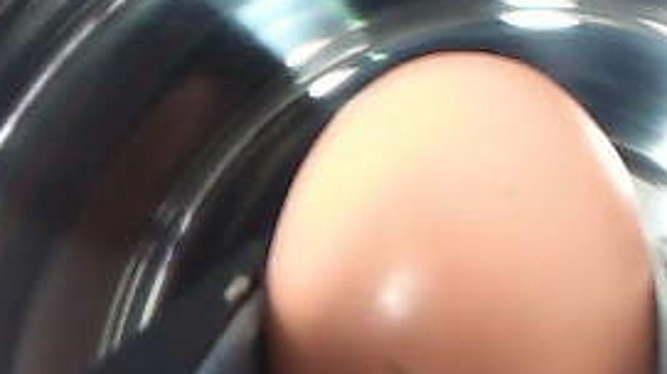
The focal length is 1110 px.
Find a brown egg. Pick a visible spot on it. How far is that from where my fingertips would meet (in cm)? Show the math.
Where the fingertips would meet: at (459, 274), depth: about 13.4 cm
Brown egg: at (459, 286), depth: about 10.6 cm
Forward = object depth - fingertip depth = 10.6 - 13.4 = -2.8 cm
Right of the fingertips: about 0.0 cm
Down from the fingertips: about -0.4 cm
Total distance = sqrt(forward^2 + right^2 + down^2) = sqrt((-2.8)^2 + 0.0^2 + (-0.4)^2) = 2.8 cm
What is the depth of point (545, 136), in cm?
11.9
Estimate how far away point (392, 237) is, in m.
0.109
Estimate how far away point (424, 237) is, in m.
0.108
